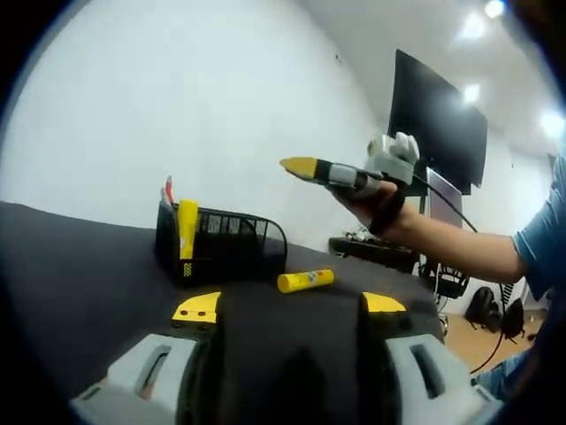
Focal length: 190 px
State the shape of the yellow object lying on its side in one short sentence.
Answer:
It is a cylinder.
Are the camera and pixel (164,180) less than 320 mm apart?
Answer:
No
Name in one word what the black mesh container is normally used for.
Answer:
Storage
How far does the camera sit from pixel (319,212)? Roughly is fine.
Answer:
Roughly 1211 mm.
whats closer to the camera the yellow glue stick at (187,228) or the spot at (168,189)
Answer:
The yellow glue stick is the nearer one.
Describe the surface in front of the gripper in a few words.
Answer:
A dark, flat tabletop.
